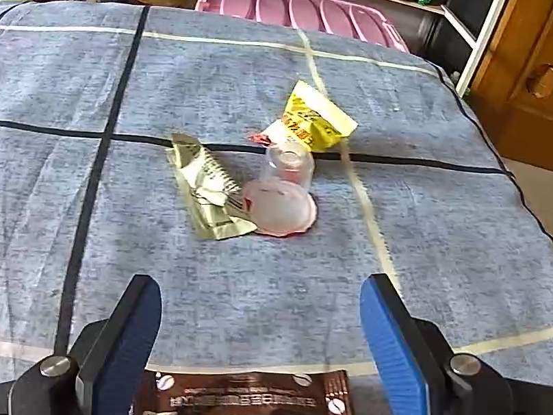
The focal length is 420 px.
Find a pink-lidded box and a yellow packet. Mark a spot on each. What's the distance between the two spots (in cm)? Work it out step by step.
Pink-lidded box: pixel (247, 1), depth ~ 102.9 cm
Yellow packet: pixel (311, 118), depth ~ 27.7 cm
Gap in the image plane ~ 41.4 cm
Depth gap = 102.9 - 27.7 = 75.2 cm
Total distance = sqrt(gap in the image plane**2 + depth gap**2) = sqrt(41.4**2 + 75.2**2) = 85.8 cm
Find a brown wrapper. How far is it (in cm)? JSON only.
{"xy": [178, 399], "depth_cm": 15.2}
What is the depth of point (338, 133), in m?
0.276
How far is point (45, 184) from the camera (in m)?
0.226
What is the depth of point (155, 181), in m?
0.246
